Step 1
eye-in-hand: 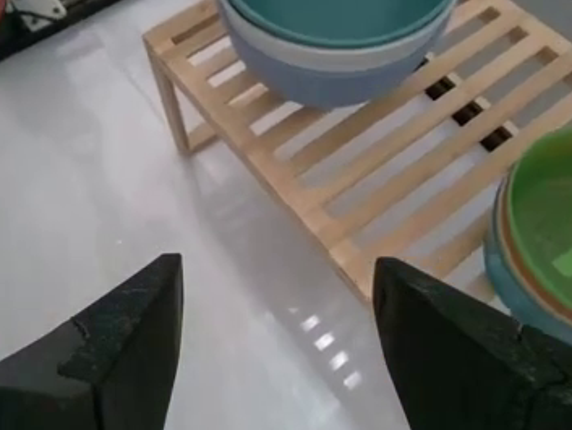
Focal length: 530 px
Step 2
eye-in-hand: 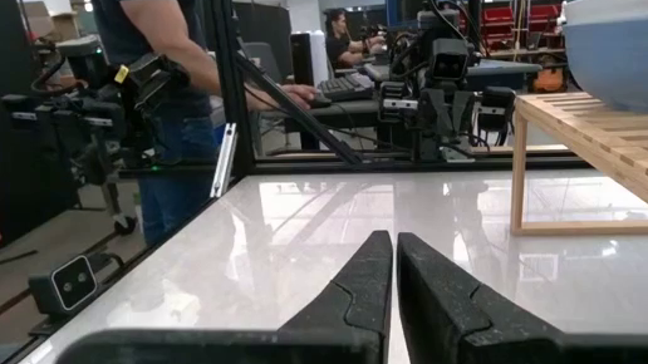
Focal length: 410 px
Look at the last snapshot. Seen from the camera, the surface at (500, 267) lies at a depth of 45.5 centimeters.
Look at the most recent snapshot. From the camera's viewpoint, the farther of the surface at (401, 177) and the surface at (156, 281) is the surface at (401, 177).
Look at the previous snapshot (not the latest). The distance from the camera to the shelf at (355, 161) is 36.5 centimeters.
